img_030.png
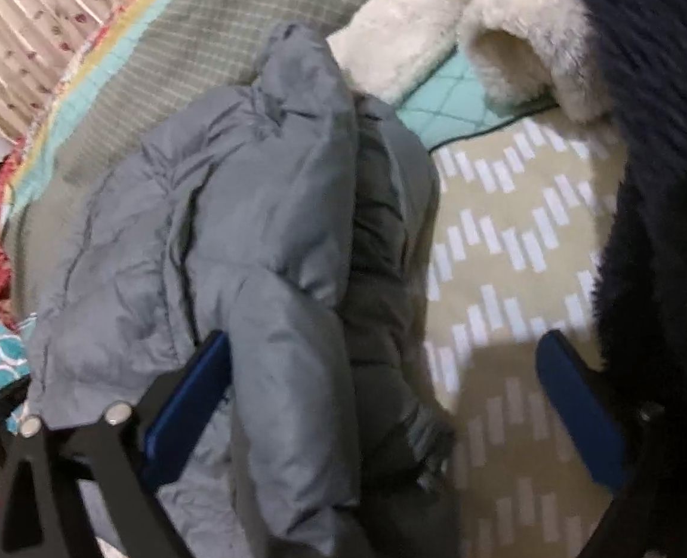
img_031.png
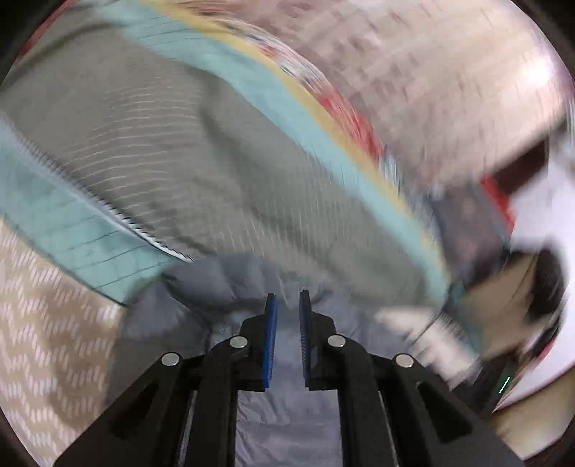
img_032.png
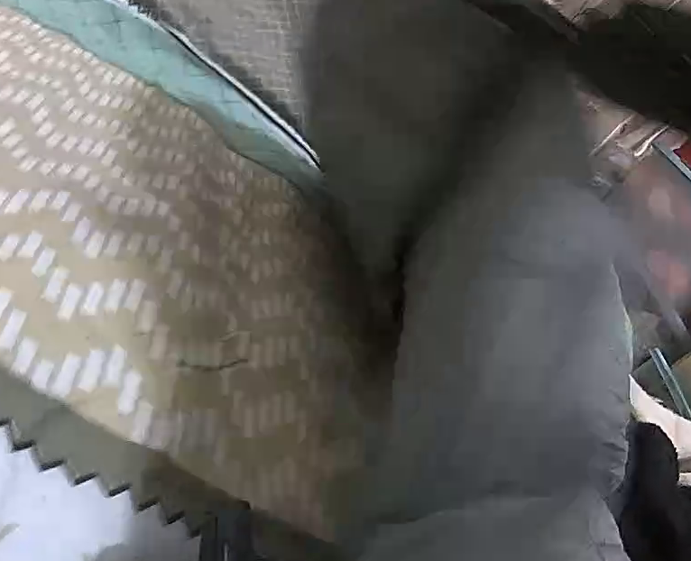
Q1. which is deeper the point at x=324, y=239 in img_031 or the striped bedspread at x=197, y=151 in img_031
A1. point at x=324, y=239 in img_031

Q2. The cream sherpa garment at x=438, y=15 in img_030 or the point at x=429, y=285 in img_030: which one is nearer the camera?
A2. point at x=429, y=285 in img_030

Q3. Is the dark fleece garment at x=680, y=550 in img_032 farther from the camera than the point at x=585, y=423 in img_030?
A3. Yes.

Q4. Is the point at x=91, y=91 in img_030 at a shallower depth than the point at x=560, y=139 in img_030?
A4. No.

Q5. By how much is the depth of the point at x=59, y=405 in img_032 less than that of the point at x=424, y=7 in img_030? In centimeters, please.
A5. 5.7

